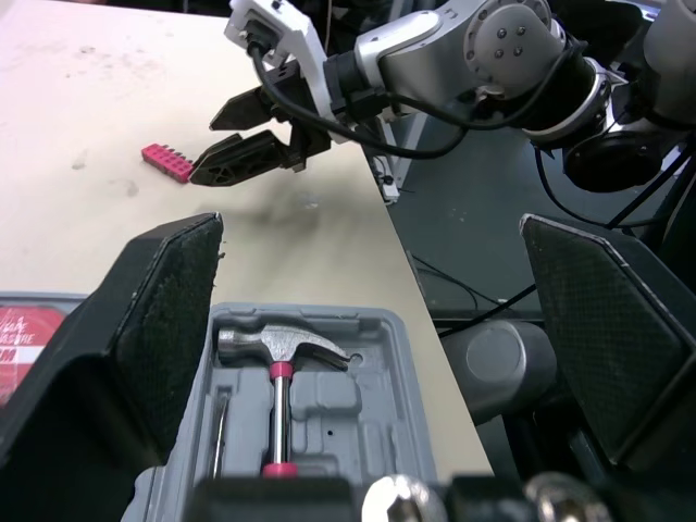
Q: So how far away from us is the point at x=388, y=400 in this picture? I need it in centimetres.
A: 23.5
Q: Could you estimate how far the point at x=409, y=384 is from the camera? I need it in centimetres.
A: 23.8
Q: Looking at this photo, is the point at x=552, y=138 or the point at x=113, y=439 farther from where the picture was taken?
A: point at x=552, y=138
